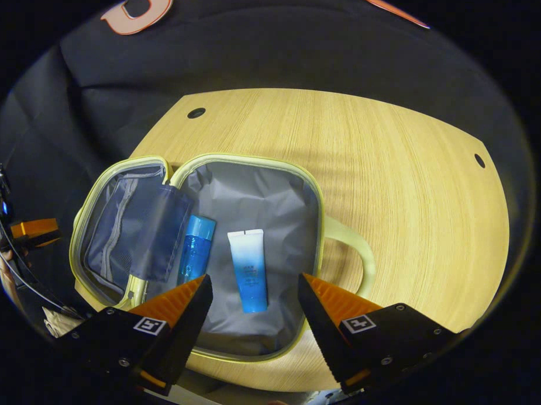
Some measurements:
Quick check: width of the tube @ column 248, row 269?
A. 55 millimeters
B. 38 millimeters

B.

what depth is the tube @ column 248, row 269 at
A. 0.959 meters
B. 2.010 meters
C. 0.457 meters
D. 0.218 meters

D.

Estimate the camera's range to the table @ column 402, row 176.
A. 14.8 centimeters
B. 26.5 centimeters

B.

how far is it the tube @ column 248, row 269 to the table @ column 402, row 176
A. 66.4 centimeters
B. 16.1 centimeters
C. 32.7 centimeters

C.

